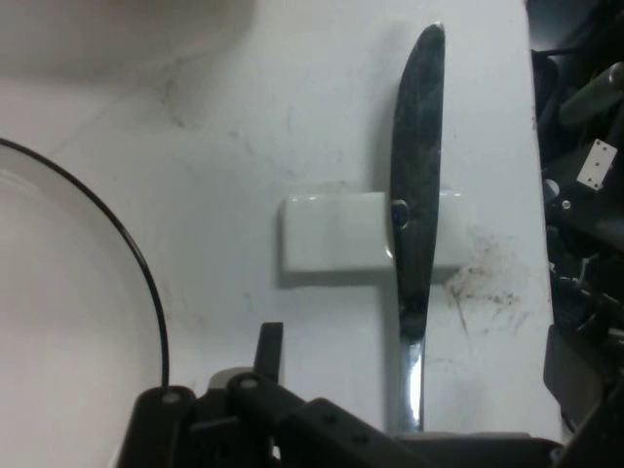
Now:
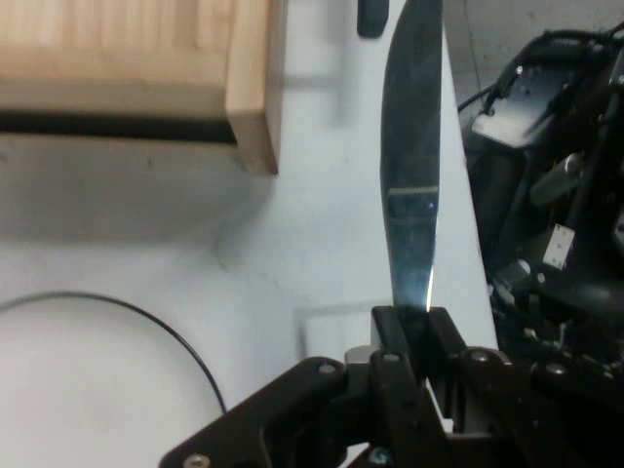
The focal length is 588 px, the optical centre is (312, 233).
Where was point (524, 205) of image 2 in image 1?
[551, 125]
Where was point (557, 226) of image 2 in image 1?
[596, 142]
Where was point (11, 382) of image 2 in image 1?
out of view
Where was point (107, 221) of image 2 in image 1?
[19, 47]
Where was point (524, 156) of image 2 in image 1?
[556, 68]
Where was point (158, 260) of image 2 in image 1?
[86, 106]
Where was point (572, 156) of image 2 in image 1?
[618, 65]
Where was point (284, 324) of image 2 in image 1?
[257, 204]
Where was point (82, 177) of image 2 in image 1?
out of view
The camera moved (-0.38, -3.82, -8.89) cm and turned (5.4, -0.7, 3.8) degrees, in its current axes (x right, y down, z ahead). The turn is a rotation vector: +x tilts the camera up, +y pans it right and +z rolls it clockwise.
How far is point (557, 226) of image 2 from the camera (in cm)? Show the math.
Match in image 1: (596, 142)
Lens distortion: small
Without the rotation = (596, 142) rotated by (-5.4, 0.7, -3.8) degrees = (597, 179)
Parallax in y = 179 - 226 = -47 px
Pixels from centre = 179 - 233 = -54 px
Depth = (focal length * move down - pixels from centre * move ahead) / parallax = (588 * (-3.82) - (-54) * (-8.89)) / (-47) = (-2246.16 - 480.06) / (-47) = -2726.22 / (-47) = 58.0 cm
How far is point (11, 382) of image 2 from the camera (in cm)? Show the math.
Match in image 1: out of view, so can't triangulate
Depth by eye ≈ 32.4 cm
